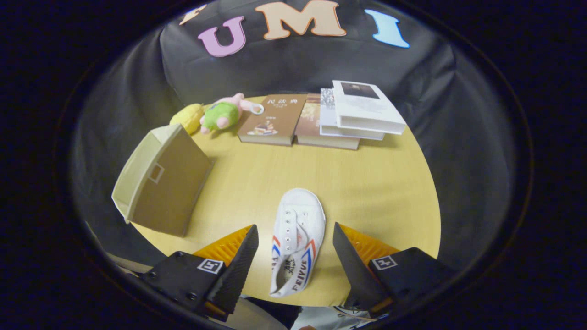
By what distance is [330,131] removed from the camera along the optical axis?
352 mm

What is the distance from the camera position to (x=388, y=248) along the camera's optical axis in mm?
85

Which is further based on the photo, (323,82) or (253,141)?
(323,82)

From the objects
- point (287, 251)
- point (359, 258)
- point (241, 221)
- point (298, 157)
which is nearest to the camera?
point (359, 258)

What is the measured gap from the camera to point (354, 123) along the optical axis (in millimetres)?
308

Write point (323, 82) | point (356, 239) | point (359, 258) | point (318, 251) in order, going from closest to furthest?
point (359, 258) → point (356, 239) → point (318, 251) → point (323, 82)

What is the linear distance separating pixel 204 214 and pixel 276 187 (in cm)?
20.4

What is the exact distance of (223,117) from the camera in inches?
15.95

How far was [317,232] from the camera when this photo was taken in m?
0.234

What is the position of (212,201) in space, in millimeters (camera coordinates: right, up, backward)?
(-215, -89, -332)

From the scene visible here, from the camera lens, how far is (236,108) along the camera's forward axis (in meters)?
0.441

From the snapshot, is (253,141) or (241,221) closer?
(241,221)

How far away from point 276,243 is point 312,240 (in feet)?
0.201

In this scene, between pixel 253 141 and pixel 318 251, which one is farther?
pixel 253 141

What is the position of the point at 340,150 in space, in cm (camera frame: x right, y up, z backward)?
(11.1, 6.1, -37.2)

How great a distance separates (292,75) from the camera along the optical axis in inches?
23.57

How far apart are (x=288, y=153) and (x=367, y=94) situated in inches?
12.16

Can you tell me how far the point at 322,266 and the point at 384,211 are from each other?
0.181 m

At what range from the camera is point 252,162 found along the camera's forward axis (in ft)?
1.277

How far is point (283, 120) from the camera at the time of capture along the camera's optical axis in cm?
42.0

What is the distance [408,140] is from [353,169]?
0.759ft

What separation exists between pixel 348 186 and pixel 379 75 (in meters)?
0.608

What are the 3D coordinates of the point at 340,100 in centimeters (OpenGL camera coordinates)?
(11.0, 20.4, -33.2)
